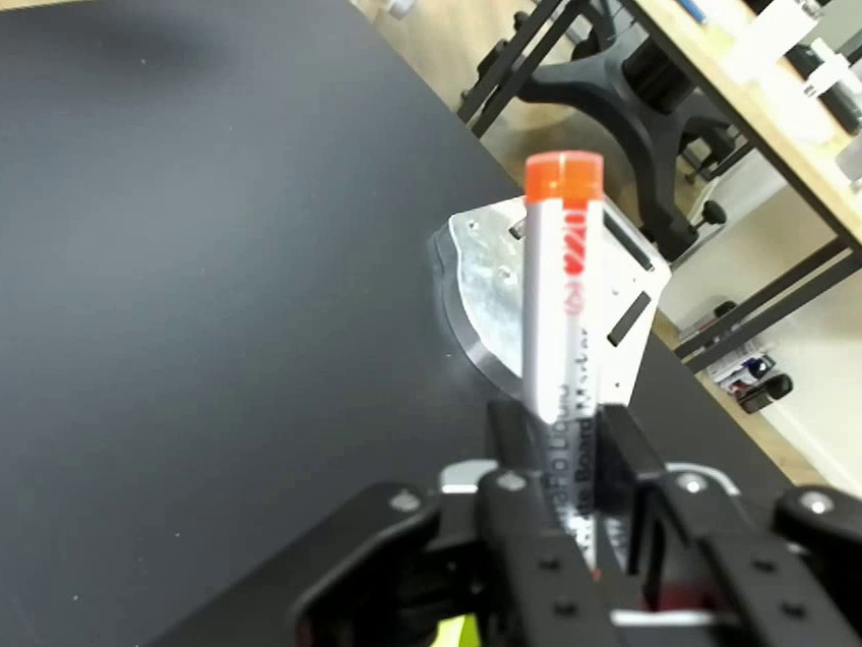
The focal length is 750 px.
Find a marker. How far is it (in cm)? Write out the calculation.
Location: (562, 174)
Edge pixels: (523, 358), (598, 359)
Size in pixels = √((598 − 523)² + (359 − 358)²) = 75 px
Actual size ≈ 1.7 cm
Depth = focal length × actual size / size in pixels = 750 × 1.7 / 75 = 17.0 cm
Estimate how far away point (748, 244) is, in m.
2.109
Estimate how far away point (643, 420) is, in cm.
58.4
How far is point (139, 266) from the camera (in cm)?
39.7
